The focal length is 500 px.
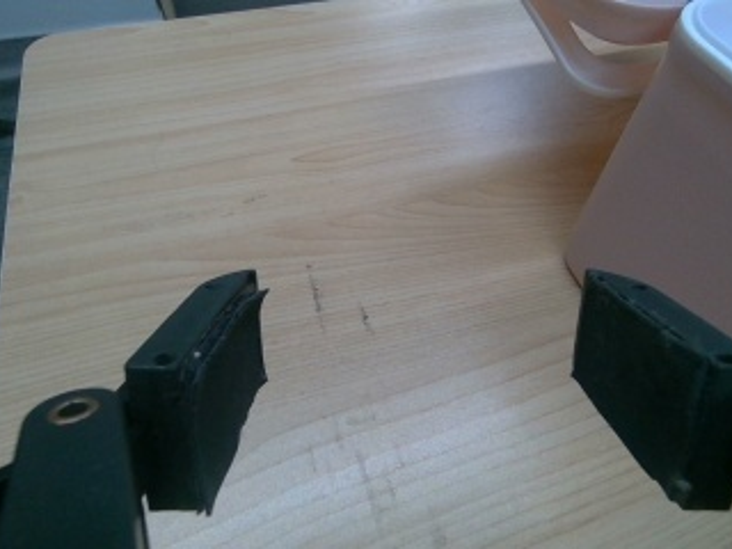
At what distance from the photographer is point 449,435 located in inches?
8.46

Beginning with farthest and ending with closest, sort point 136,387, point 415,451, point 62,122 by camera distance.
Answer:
1. point 62,122
2. point 415,451
3. point 136,387

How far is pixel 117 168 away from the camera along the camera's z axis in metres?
0.30

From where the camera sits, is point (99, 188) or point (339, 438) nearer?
point (339, 438)

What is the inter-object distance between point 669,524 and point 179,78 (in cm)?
37.9

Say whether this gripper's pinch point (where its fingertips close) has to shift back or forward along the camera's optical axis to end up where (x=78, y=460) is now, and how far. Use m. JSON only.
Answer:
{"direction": "back", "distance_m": 0.056}

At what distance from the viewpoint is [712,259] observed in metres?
0.18

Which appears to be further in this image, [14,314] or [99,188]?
[99,188]

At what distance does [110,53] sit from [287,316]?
26.2 centimetres

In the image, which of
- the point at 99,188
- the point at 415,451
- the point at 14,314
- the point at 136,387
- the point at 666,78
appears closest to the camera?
the point at 136,387

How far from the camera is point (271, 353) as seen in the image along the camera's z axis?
233mm

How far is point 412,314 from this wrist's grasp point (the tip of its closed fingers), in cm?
13.6

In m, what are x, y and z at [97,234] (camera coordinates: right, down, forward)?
(-0.145, -0.022, 0.268)

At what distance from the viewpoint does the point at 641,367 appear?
0.267 ft

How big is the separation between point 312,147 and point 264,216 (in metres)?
0.06

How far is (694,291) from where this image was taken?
0.646ft

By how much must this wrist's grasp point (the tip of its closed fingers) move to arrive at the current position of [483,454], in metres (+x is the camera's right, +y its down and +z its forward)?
(0.040, 0.069, 0.098)

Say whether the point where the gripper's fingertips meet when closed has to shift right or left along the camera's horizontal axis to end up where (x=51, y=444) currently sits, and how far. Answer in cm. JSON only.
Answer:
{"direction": "left", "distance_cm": 4.8}

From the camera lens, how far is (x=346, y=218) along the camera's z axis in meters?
0.28

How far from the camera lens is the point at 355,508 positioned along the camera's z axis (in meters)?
0.20

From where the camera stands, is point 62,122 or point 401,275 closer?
point 401,275

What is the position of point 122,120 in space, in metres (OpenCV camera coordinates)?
(-0.158, -0.100, 0.321)

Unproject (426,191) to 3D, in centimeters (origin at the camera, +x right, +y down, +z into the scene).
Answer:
(3.6, -5.0, 29.7)

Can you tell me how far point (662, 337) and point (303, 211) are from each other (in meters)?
0.23

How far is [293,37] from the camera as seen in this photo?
382 millimetres

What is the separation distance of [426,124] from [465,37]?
11.5 cm
